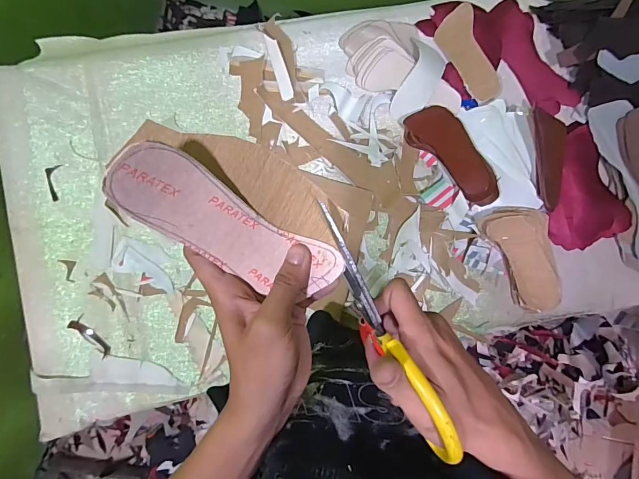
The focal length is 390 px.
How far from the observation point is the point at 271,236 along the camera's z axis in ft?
0.938

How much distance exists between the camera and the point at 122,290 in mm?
675

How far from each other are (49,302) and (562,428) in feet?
5.319

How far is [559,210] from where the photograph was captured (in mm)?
654

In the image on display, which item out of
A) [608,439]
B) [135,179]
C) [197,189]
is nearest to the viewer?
[135,179]

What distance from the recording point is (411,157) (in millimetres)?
669

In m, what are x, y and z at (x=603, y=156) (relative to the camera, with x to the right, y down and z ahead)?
(0.505, -0.148, 0.651)

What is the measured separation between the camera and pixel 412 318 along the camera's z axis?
28.0 cm

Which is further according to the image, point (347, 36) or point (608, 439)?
point (608, 439)

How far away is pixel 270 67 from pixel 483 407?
618 mm

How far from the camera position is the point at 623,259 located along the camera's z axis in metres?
0.650

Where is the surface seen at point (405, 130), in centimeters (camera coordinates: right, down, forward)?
(15.2, -19.0, 65.7)

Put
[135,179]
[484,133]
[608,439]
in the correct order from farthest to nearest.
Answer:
[608,439] > [484,133] > [135,179]

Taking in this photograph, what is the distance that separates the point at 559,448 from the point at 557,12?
1.456 metres

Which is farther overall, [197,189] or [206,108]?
[206,108]

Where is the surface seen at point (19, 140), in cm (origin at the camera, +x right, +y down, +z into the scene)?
(-49.5, -16.6, 66.9)

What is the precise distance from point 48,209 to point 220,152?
1.812ft

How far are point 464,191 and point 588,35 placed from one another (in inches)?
13.08

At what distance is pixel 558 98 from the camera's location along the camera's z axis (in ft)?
2.174

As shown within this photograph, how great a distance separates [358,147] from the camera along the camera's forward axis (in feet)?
2.178

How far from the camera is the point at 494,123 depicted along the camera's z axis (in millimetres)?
644

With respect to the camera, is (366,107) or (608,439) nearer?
(366,107)

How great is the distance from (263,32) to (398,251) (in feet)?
1.461
